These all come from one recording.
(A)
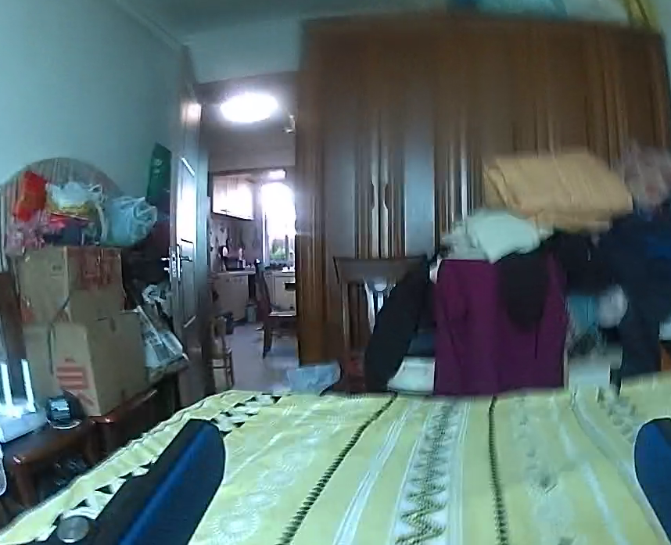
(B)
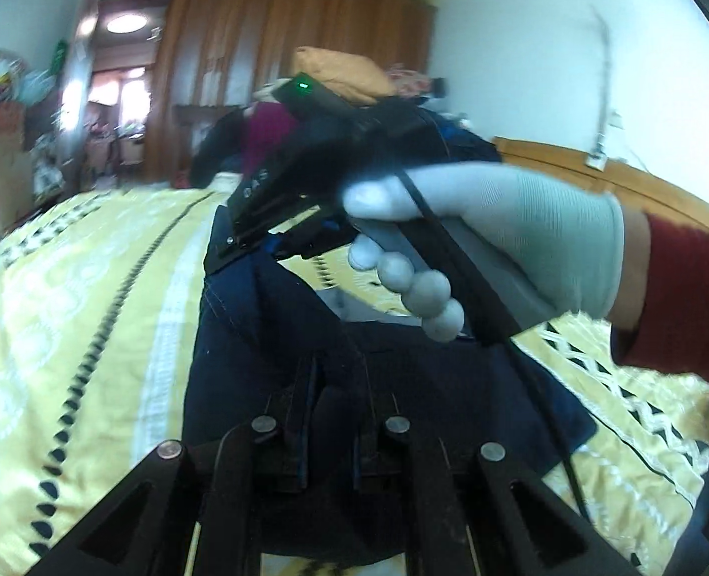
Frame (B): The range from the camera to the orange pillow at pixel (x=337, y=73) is 135 cm.
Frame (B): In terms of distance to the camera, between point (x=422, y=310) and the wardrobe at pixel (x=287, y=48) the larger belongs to the wardrobe at pixel (x=287, y=48).
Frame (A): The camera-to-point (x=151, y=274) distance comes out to 221 cm.
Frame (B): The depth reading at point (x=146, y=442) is 17 cm.
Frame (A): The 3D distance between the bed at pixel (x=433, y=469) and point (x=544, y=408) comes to 50 cm.
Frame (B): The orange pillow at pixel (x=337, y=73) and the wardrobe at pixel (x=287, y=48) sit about 53 cm from each other.
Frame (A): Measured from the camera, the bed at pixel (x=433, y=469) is 88 cm away.
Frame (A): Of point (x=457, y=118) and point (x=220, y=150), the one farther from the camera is point (x=220, y=150).
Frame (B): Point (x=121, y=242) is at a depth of 45 cm.
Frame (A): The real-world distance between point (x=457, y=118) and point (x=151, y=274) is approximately 160 cm.
